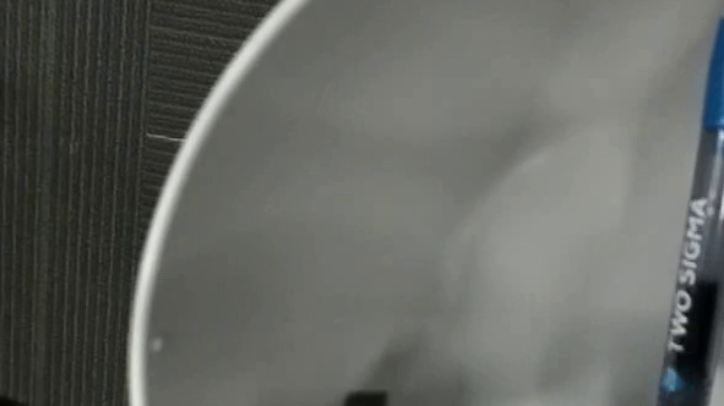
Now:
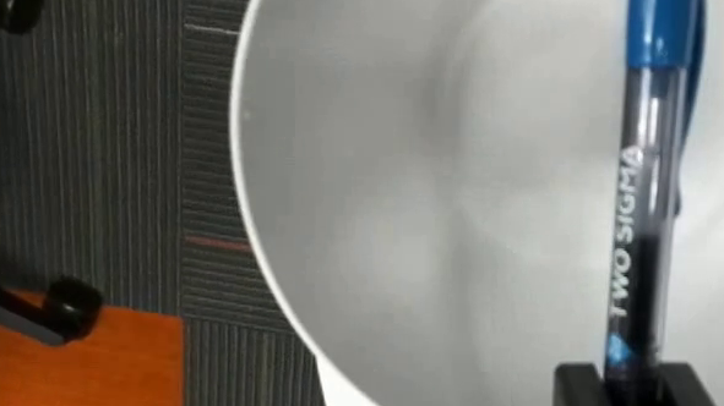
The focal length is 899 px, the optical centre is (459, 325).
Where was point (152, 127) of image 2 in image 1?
[105, 239]
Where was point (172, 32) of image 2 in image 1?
[132, 141]
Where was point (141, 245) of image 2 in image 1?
[86, 364]
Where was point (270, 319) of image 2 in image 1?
out of view
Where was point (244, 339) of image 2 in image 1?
out of view
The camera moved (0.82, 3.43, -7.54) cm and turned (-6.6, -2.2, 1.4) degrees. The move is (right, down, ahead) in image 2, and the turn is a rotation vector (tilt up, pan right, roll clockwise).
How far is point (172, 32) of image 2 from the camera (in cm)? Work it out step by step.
In image 1: (132, 141)
Lens distortion: small
With the camera's turn undone = (132, 141) rotated by (6.6, 2.2, -1.4) degrees = (156, 41)
Shift in x = 156 - 172 = -16 px
Pixels from centre = 156 - 459 = -303 px
Depth = (focal length * move right - pixels from centre * move ahead) / shift = (899 * 0.82 - (-303) * (-7.54)) / (-16) = (737.18 - 2284.62) / (-16) = -1547.44 / (-16) = 96.7 cm
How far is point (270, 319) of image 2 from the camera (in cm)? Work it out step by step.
In image 1: out of view, so can't triangulate
Estimated depth ~ 109.3 cm
